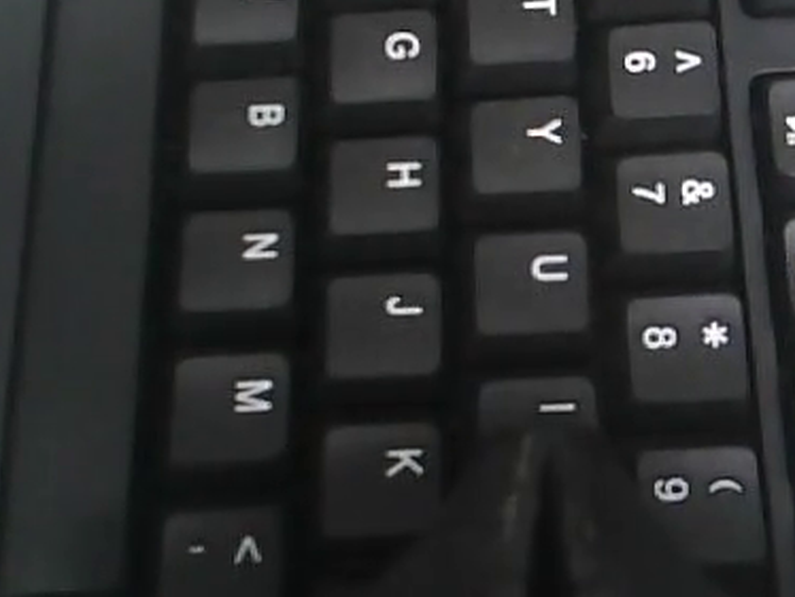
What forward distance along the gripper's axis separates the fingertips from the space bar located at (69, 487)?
12 mm
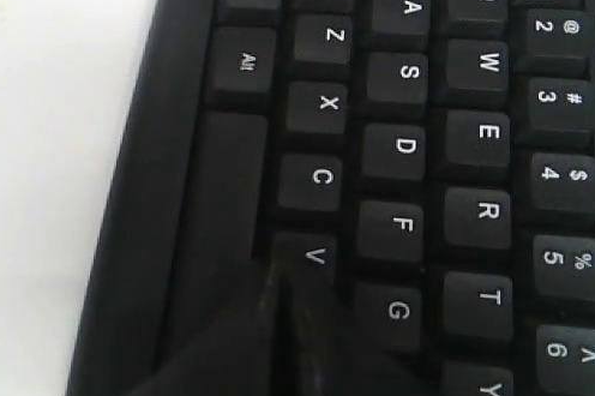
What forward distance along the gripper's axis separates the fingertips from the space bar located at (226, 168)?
31 mm
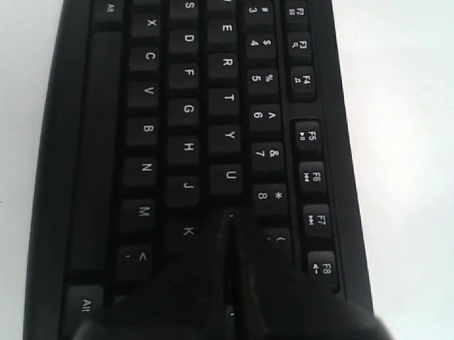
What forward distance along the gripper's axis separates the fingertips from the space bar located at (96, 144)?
51 mm
